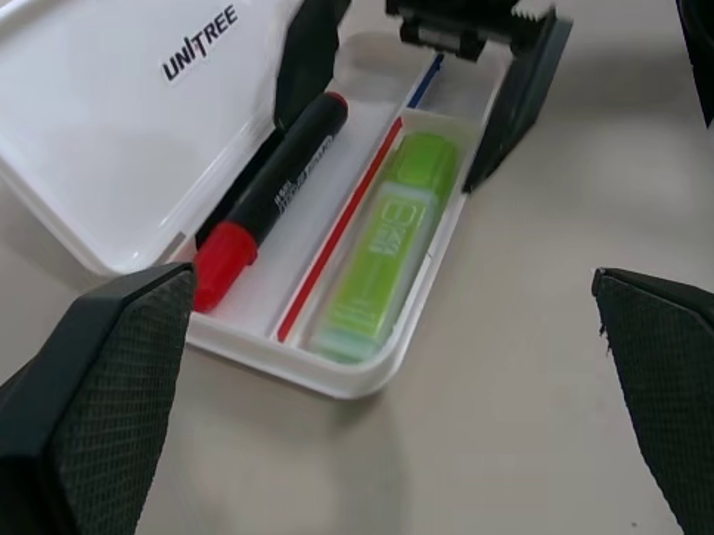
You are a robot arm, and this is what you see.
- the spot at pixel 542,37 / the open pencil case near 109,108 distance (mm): 154
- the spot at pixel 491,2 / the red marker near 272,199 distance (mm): 111
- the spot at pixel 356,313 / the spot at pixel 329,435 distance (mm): 40
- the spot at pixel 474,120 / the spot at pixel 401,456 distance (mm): 170
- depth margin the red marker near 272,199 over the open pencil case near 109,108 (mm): 31
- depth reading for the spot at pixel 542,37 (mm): 206
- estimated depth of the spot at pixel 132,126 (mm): 201
